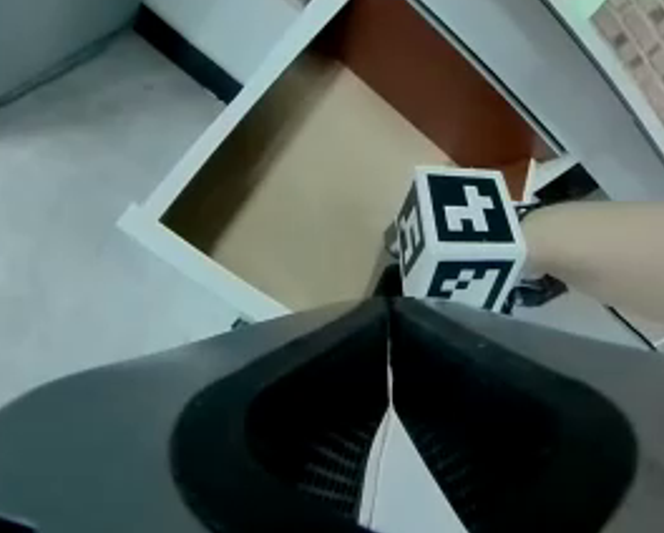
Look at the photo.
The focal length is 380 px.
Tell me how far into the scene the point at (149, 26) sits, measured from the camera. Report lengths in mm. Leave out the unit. 853
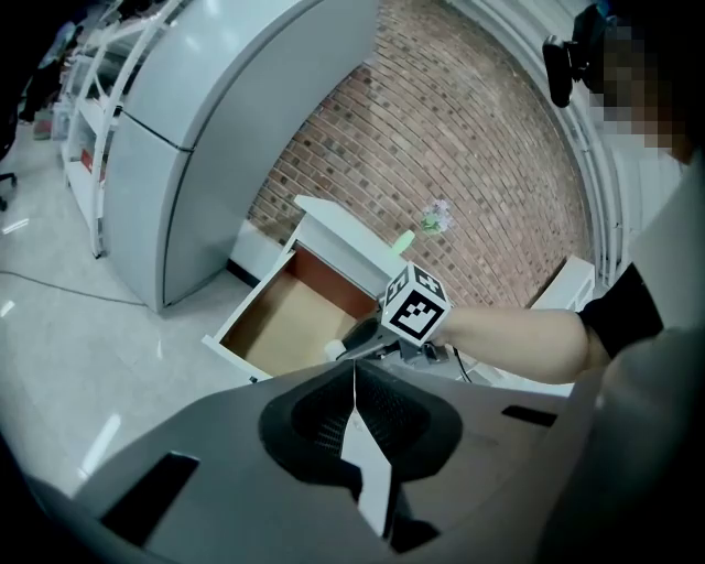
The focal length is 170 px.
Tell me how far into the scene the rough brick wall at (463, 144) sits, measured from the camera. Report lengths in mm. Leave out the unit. 705
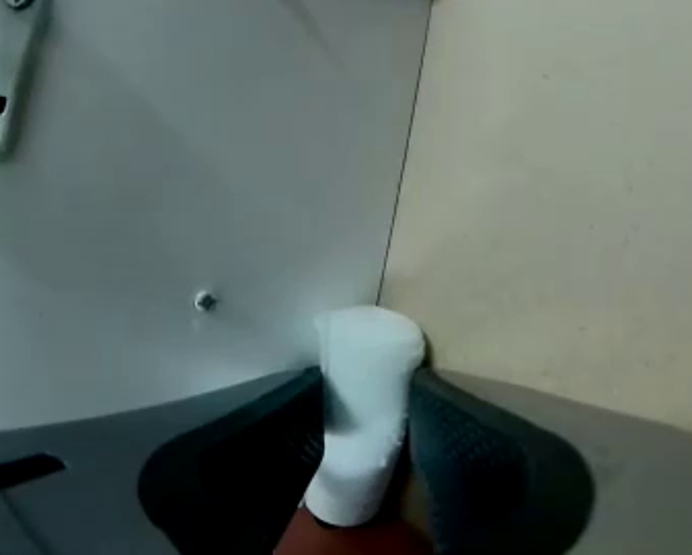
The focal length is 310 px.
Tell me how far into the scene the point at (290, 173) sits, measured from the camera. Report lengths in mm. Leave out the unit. 103
